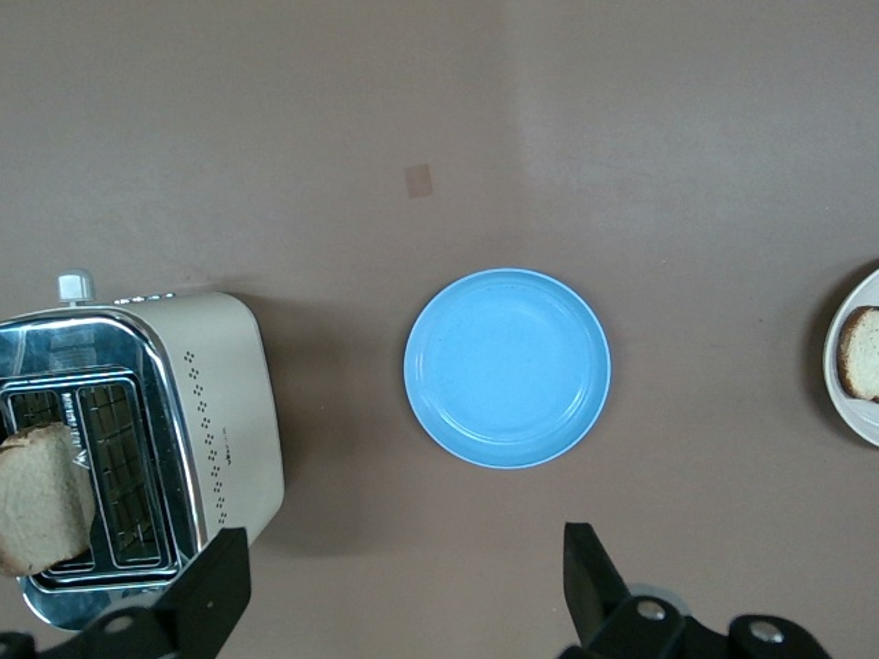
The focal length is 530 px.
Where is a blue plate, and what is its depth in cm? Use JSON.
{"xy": [507, 370], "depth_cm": 53.0}
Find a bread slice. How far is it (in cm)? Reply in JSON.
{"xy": [43, 496], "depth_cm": 37.8}
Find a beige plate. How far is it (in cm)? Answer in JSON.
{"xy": [834, 390], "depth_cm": 50.1}
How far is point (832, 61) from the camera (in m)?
0.475
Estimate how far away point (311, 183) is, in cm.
52.2
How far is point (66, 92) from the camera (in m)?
0.524
